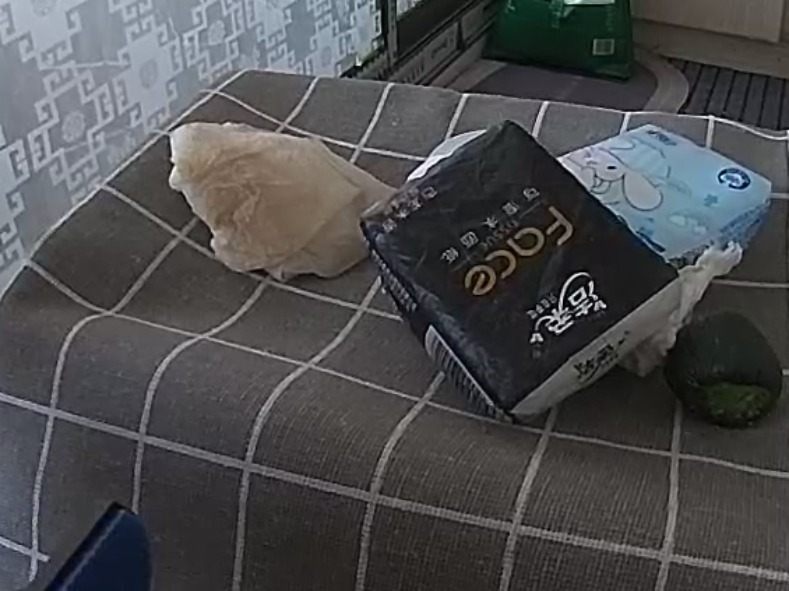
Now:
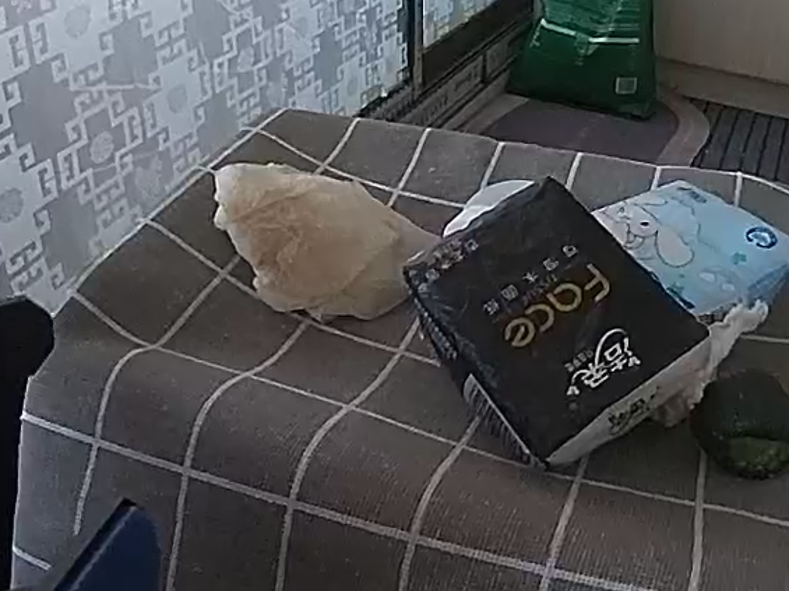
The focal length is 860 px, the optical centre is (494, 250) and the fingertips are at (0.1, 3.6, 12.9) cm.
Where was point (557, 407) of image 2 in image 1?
[521, 356]
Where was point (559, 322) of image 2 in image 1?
[521, 267]
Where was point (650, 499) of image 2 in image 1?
[622, 450]
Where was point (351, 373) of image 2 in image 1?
[311, 332]
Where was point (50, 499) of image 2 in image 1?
[9, 473]
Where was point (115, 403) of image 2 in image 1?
[69, 371]
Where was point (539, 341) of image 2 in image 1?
[501, 288]
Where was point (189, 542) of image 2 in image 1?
[147, 512]
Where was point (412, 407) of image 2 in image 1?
[375, 364]
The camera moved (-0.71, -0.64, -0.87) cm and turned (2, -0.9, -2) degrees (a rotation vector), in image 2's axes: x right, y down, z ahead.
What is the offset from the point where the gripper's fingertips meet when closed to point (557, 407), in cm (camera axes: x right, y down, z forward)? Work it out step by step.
In image 1: (521, 356)
Lens distortion: small
Without the rotation = (521, 356) rotated by (-2, 0.9, 2) degrees = (530, 388)
Disparity in x = 530 - 557 = -27 px
Pixels from centre = 530 - 494 = 36 px
Depth = (focal length · move right - pixels from centre · move ahead) / disparity = (860 · (-0.71) - 36 · (-0.87)) / (-27) = (-610.6 - (-31.32)) / (-27) = -579.28 / (-27) = 21.5 cm
Right of the camera = (x - centre x) · depth / focal length = (557 - 494) · 21.5 / 860 = 1.6 cm
Down from the camera = (y - centre y) · depth / focal length = (407 - 250) · 21.5 / 860 = 3.9 cm
From the fingertips = (right, down, depth) - fingertips = (1.6, 3.9, 21.5) - (0.1, 3.6, 12.9) = (1.5, 0.3, 8.6) cm
Between the fingers? no
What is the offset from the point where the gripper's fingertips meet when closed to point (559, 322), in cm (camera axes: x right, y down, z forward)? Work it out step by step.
In image 1: (521, 267)
Lens distortion: small
Without the rotation = (521, 267) rotated by (-2, 0.9, 2) degrees = (533, 298)
Disparity in x = 533 - 559 = -26 px
Pixels from centre = 533 - 494 = 39 px
Depth = (focal length · move right - pixels from centre · move ahead) / disparity = (860 · (-0.71) - 39 · (-0.87)) / (-26) = (-610.6 - (-33.93)) / (-26) = -576.67 / (-26) = 22.2 cm
Right of the camera = (x - centre x) · depth / focal length = (559 - 494) · 22.2 / 860 = 1.7 cm
Down from the camera = (y - centre y) · depth / focal length = (322 - 250) · 22.2 / 860 = 1.9 cm
From the fingertips = (right, down, depth) - fingertips = (1.7, 1.9, 22.2) - (0.1, 3.6, 12.9) = (1.6, -1.7, 9.3) cm
Between the fingers? no
